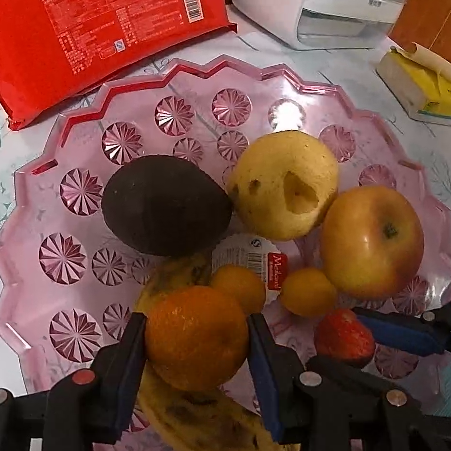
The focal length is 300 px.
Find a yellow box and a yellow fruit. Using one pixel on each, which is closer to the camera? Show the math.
Yellow box: pixel (410, 87), depth ≈ 26.5 cm
Yellow fruit: pixel (236, 280), depth ≈ 16.4 cm
Depths: 16.4 < 26.5
Closer: yellow fruit
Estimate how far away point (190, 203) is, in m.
0.156
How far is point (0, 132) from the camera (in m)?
0.242
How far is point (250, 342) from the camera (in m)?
0.107
